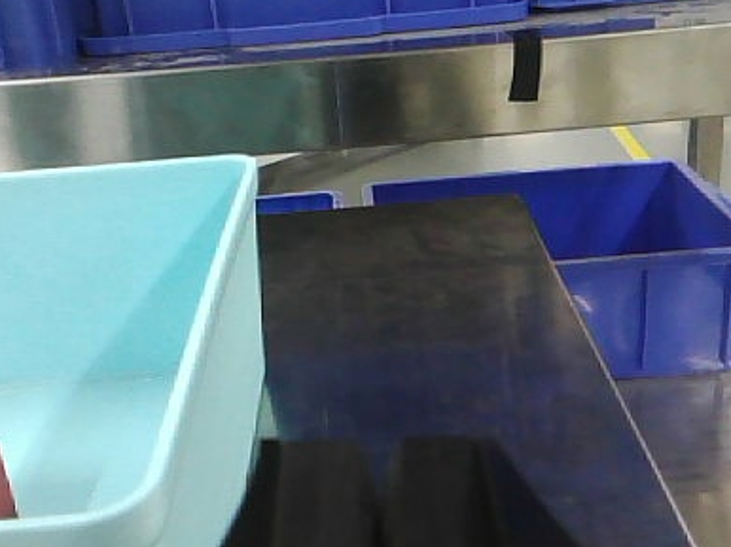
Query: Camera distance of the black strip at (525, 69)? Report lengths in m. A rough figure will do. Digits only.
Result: 0.56
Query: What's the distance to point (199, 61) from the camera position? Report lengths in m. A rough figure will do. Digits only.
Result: 0.58
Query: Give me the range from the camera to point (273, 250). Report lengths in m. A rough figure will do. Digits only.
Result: 0.57
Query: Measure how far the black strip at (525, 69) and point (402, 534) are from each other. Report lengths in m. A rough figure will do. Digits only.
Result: 0.50
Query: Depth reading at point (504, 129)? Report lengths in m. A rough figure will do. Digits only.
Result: 0.59
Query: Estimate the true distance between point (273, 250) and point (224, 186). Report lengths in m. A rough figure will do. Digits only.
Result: 0.17
